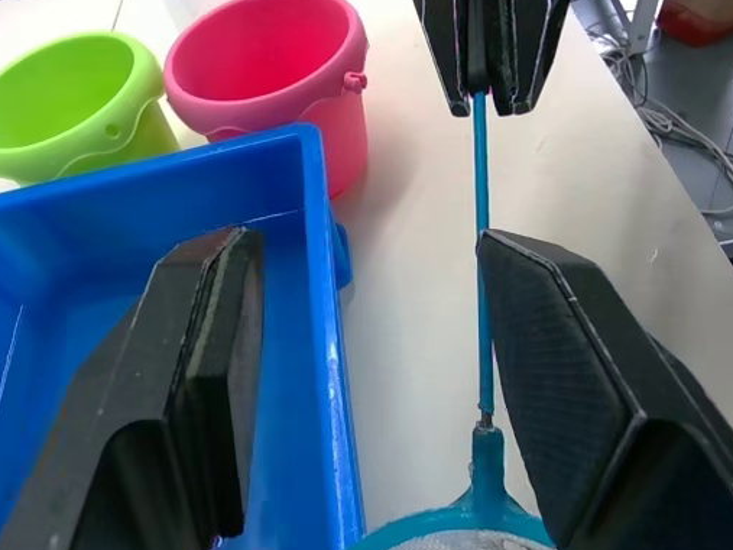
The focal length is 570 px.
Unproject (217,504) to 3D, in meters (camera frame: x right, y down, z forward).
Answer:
(-0.017, 0.026, 0.066)

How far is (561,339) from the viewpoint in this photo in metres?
0.069

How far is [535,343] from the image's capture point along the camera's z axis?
3.01 inches

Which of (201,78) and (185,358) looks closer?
(185,358)

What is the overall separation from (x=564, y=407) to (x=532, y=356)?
0.010m

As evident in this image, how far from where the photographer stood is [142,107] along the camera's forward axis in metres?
0.311

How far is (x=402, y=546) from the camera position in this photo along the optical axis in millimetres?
104

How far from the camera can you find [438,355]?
28.2 cm

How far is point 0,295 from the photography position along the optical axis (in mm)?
290

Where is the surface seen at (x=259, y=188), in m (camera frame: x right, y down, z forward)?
(-0.055, -0.045, 0.293)

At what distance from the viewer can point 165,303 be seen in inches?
2.57

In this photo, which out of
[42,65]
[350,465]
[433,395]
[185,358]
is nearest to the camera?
[185,358]

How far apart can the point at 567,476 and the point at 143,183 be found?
0.262m

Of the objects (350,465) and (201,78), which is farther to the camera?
(201,78)

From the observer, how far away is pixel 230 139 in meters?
0.276

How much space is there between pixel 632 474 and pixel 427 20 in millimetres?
96

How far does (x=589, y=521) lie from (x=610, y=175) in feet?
0.973

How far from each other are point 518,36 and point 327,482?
138 mm

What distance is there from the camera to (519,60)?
0.112 meters

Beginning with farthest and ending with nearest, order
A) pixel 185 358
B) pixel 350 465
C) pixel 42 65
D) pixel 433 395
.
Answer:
pixel 42 65
pixel 433 395
pixel 350 465
pixel 185 358

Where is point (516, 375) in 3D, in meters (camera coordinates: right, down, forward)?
(0.022, 0.014, 0.084)

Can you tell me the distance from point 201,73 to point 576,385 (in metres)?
0.322

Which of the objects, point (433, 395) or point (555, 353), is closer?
point (555, 353)
